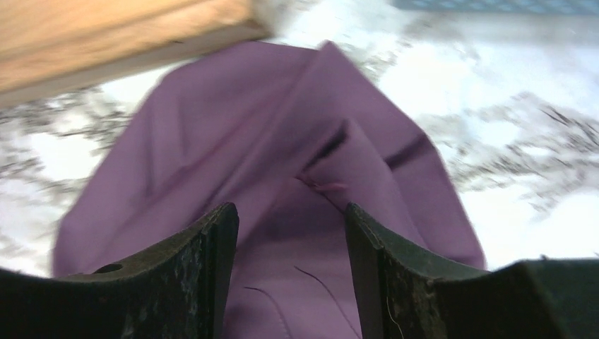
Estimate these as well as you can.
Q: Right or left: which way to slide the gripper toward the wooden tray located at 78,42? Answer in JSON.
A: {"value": "left"}
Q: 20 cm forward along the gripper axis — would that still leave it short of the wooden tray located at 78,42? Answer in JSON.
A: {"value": false}
